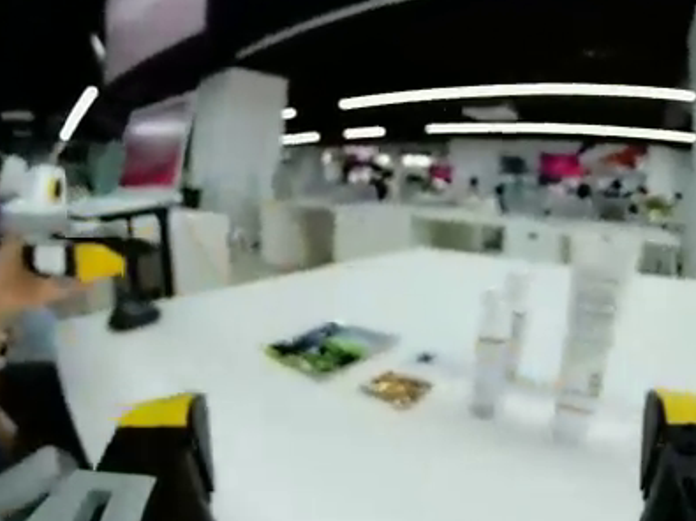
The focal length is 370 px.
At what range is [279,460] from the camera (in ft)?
0.920

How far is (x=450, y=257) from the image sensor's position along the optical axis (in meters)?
1.087

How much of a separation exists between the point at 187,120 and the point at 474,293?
2.464 ft

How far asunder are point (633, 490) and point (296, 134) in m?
5.575

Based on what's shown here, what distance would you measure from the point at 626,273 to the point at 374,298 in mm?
520

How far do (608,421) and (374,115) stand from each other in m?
5.133

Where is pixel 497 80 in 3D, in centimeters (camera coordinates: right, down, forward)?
(175.7, -222.6, 393.5)

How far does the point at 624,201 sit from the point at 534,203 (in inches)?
41.92

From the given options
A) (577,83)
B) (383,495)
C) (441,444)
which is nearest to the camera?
(383,495)

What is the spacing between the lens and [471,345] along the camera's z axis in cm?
49.1

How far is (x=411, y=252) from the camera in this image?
1.158 metres

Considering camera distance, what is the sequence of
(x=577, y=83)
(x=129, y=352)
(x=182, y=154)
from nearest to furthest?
(x=129, y=352), (x=182, y=154), (x=577, y=83)

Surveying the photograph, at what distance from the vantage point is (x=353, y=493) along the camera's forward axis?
0.243 metres

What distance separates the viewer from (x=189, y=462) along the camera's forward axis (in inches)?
3.01

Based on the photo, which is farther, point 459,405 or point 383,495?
point 459,405

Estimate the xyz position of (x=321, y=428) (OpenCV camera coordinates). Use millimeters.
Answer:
(-31, 157, 327)

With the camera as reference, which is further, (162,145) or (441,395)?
(162,145)

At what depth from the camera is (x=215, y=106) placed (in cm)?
409.0

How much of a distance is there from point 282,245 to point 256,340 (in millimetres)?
3212

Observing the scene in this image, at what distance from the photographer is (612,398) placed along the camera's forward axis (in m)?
0.314

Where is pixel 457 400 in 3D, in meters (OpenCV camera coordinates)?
(0.109, 0.150, 0.364)

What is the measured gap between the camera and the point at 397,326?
0.571 meters

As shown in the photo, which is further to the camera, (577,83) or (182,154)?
(577,83)
